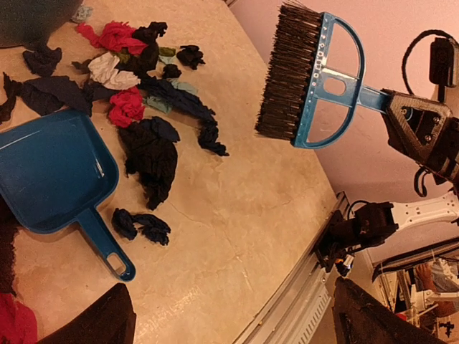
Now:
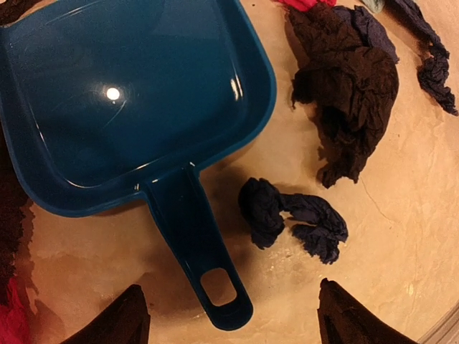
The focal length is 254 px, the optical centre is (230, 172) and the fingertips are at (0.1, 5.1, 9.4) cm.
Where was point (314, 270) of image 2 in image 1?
[158, 249]
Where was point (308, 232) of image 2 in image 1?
[148, 230]
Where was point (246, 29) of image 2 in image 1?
[100, 142]
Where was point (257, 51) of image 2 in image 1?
[107, 153]
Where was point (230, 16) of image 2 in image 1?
[93, 138]
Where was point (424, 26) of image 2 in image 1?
[200, 110]
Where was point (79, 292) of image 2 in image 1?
[48, 288]
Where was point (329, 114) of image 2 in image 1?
[144, 175]
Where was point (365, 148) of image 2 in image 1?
[165, 187]
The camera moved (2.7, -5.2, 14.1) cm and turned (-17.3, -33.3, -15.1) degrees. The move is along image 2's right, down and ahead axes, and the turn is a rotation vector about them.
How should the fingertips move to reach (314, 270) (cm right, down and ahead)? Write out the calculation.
In image 1: (158, 249)
Lens distortion: significant, but it mostly cancels in the depth
Without the rotation = (158, 249) rotated by (17.3, 33.3, 15.1) degrees = (302, 168)
Disparity in y = 168 - 270 = -102 px
Pixels from centre = 168 - 172 = -4 px
Depth = (focal length × move down - pixels from centre × move ahead) / disparity = (254 × (-5.2) - (-4) × 14.1) / (-102) = (-1320.8 - (-56.4)) / (-102) = -1264.4 / (-102) = 12.4 cm
Right of the camera ≈ 4.5 cm
Down from the camera ≈ 5.3 cm
From the fingertips = (right, down, depth) - fingertips = (4.5, 5.3, 12.4) - (0.1, 5.1, 9.4) = (4.4, 0.2, 3.0) cm
Would closing now pinch that exact spot? no
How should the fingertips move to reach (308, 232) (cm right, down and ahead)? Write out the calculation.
In image 1: (148, 230)
Lens distortion: small
Without the rotation = (148, 230) rotated by (17.3, 33.3, 15.1) degrees = (298, 148)
Disparity in y = 148 - 232 = -84 px
Pixels from centre = 148 - 172 = -24 px
Depth = (focal length × move down - pixels from centre × move ahead) / disparity = (254 × (-5.2) - (-24) × 14.1) / (-84) = (-1320.8 - (-338.4)) / (-84) = -982.4 / (-84) = 11.7 cm
Right of the camera ≈ 3.8 cm
Down from the camera ≈ 2.9 cm
From the fingertips = (right, down, depth) - fingertips = (3.8, 2.9, 11.7) - (0.1, 5.1, 9.4) = (3.7, -2.2, 2.3) cm
Would closing now pinch that exact spot? no
